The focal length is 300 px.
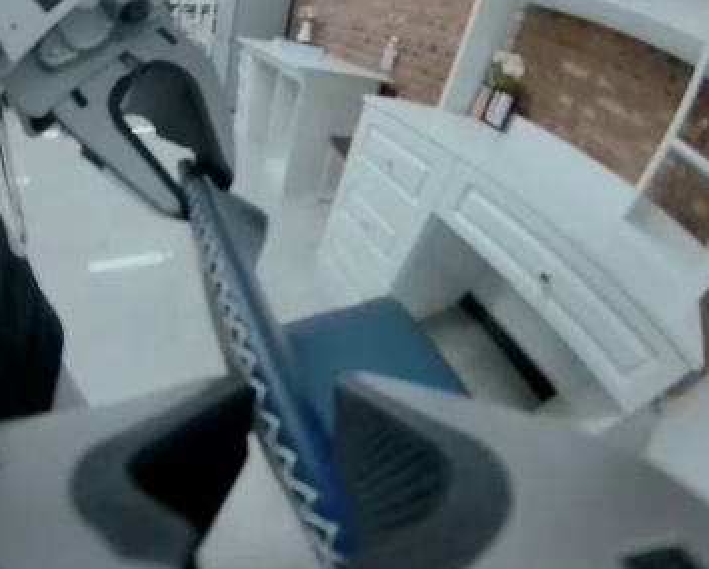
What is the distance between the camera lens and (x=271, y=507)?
71.9 centimetres

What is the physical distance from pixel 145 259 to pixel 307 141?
3.356 ft

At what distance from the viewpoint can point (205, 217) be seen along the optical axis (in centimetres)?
13.3

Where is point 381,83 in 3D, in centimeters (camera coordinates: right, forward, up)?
(19.5, 146.7, 111.5)

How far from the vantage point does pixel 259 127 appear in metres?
1.97

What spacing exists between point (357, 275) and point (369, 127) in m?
0.51

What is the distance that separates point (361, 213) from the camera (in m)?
1.00

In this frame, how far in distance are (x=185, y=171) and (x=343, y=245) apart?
96.1 centimetres

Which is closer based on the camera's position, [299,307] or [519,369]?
[299,307]

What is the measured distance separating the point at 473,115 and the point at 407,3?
0.86 metres

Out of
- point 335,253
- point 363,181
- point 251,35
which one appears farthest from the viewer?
point 251,35

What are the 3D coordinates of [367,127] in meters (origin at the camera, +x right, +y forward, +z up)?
(0.055, 0.865, 0.488)

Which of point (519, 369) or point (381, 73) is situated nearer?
point (519, 369)

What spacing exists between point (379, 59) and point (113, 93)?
1920 millimetres

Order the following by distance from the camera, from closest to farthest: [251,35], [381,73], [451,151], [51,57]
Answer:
[51,57]
[451,151]
[381,73]
[251,35]

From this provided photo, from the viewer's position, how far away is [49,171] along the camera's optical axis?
43.98 inches

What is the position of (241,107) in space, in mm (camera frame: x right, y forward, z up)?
(-834, 1910, 1352)

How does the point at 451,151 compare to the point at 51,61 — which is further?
the point at 451,151

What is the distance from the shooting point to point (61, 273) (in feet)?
2.76

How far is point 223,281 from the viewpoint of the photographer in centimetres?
11.1

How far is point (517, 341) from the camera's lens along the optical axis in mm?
1311

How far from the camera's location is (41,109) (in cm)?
7.5

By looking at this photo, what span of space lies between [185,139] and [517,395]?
1453 mm
